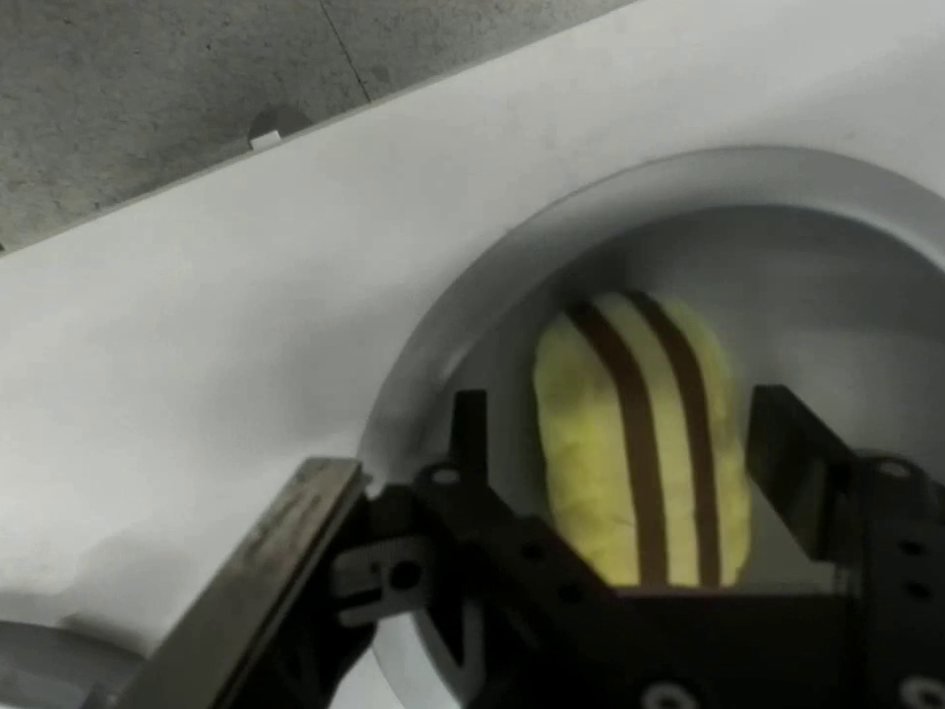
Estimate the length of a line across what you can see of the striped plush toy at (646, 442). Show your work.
Physical size ≈ 4.2 cm
Opposite edges: (545, 457), (736, 430)
Size in the image = √((736 - 545)² + (457 - 430)²) = 193 px
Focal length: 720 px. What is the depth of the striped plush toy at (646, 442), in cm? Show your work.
Distance = focal length · physical size / size in the image = 720 · 4.2 / 193 = 15.7 cm
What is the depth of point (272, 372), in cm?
15.1
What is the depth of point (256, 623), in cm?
8.8
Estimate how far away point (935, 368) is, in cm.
16.6
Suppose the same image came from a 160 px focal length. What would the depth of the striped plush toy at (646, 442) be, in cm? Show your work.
Distance = focal length · physical size / size in the image = 160 · 4.2 / 193 = 3.5 cm
